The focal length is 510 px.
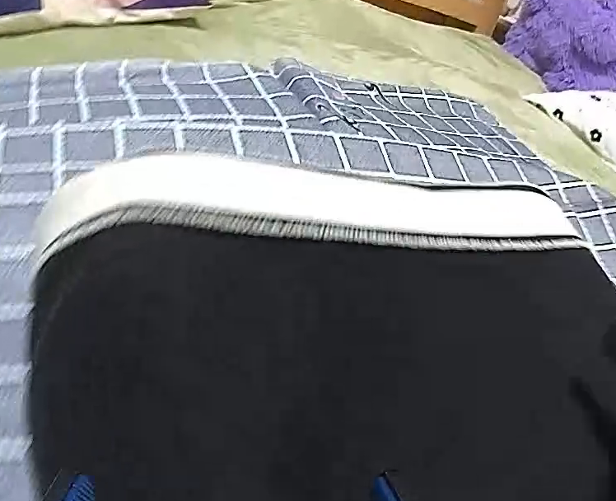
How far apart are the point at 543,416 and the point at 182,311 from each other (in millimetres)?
142

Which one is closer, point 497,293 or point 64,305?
point 64,305

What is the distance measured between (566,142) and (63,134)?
0.776m

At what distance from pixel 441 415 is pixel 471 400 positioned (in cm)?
1.6

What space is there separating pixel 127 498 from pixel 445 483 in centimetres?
9.8

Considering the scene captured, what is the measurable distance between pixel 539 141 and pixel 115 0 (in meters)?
0.623

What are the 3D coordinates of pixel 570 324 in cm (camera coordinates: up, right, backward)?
(-2.9, 12.6, -21.8)

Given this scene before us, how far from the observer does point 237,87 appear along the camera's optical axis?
479 mm

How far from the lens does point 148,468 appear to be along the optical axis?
4.89 inches

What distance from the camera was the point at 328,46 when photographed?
71.5 cm

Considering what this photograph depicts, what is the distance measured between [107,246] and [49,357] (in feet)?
0.159

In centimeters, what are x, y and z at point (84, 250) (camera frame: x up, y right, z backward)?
(0.2, -8.3, -17.8)

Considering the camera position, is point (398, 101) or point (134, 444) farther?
point (398, 101)

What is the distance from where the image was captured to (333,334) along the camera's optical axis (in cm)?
17.7

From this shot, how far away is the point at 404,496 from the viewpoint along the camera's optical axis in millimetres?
96

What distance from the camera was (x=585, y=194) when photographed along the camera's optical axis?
19.40 inches

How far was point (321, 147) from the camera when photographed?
0.404 m

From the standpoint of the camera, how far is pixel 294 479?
13.4cm

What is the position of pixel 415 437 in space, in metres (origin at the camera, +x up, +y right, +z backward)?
(-0.059, 0.037, -0.156)

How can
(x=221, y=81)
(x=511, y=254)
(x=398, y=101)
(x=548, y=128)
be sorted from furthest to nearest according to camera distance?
(x=548, y=128), (x=398, y=101), (x=221, y=81), (x=511, y=254)

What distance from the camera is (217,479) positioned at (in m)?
0.127

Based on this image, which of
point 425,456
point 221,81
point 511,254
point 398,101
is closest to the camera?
point 425,456

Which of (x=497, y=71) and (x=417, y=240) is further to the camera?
(x=497, y=71)
